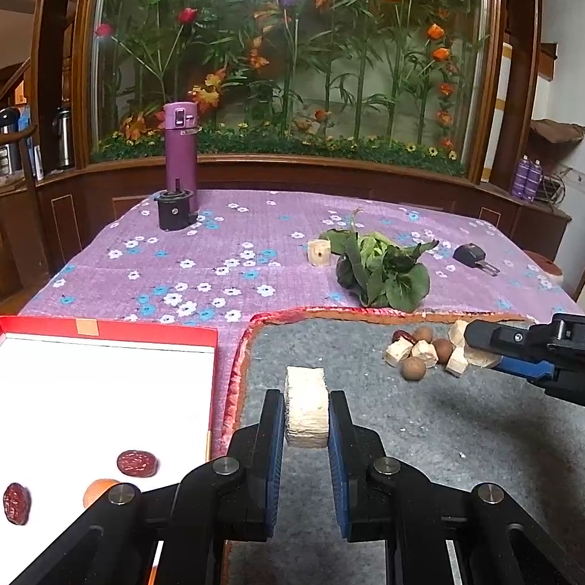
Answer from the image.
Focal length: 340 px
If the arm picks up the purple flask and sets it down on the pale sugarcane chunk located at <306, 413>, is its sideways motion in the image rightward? Yes
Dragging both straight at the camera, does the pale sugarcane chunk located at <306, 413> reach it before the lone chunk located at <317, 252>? Yes
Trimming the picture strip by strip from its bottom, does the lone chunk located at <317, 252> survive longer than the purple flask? No
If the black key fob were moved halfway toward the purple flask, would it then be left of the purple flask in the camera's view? No
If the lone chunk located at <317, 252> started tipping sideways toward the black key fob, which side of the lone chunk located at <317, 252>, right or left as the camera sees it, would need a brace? Right
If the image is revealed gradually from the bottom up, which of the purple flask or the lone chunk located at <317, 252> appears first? The lone chunk
